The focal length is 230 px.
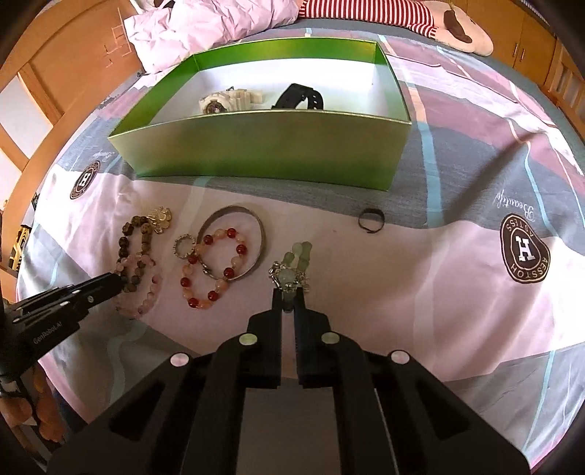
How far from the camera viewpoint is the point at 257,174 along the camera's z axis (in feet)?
0.618

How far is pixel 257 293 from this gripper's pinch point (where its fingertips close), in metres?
0.032

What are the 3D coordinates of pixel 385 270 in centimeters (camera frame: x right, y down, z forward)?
(6.8, 2.3, 14.7)

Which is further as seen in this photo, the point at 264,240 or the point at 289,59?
the point at 289,59

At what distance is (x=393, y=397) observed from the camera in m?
0.053

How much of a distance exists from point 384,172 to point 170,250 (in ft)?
0.610

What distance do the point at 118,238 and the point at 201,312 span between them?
134 millimetres

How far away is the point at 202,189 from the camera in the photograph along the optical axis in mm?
195

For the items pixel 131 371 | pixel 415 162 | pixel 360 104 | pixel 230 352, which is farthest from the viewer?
pixel 360 104

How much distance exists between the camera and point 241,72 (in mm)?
268

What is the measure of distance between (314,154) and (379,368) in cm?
14.0

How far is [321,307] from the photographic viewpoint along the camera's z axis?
5.60 inches

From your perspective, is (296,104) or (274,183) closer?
(296,104)

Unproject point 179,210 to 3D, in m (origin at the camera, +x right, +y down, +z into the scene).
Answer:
(-0.102, -0.026, 0.190)

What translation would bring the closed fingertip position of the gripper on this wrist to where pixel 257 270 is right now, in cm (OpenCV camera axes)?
(-2.4, -1.3, 2.9)

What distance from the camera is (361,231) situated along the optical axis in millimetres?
162

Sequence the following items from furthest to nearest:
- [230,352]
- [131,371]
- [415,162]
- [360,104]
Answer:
1. [360,104]
2. [415,162]
3. [131,371]
4. [230,352]

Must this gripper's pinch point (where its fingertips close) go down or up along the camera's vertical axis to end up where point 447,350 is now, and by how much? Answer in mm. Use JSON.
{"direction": "down", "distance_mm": 43}

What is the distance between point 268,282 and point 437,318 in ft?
0.409

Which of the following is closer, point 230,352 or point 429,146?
point 230,352

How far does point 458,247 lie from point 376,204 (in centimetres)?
7.7

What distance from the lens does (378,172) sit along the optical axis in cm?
15.6

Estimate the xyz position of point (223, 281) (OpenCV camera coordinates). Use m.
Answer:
(-0.047, 0.031, 0.155)

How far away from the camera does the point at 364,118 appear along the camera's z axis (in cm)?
11.7

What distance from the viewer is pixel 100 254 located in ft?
0.599

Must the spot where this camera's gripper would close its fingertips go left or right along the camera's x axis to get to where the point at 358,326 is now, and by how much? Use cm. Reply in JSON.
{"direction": "right", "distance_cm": 4.4}

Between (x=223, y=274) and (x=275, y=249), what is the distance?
0.142ft
